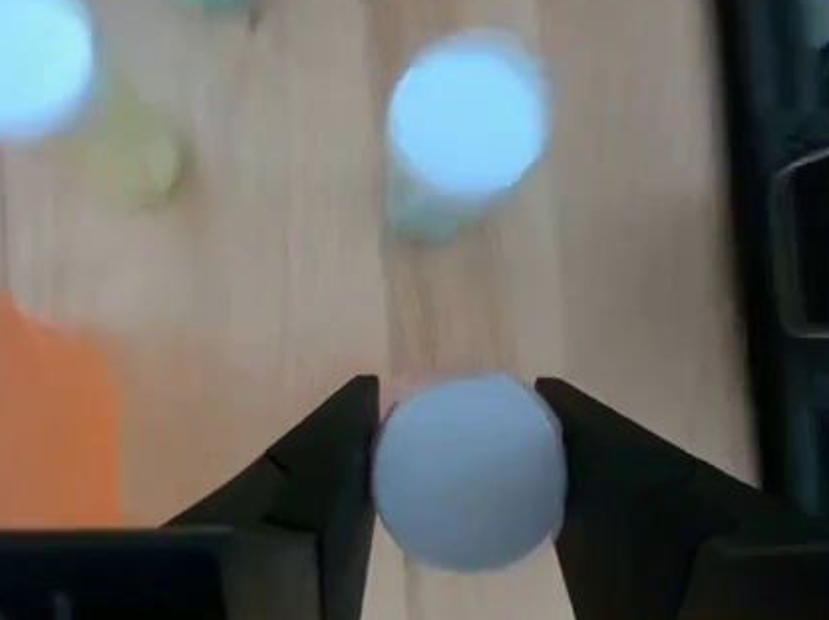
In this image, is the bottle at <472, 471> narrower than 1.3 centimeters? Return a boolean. False
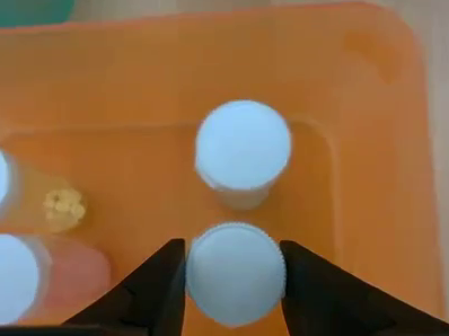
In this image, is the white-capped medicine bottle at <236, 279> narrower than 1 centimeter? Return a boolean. False
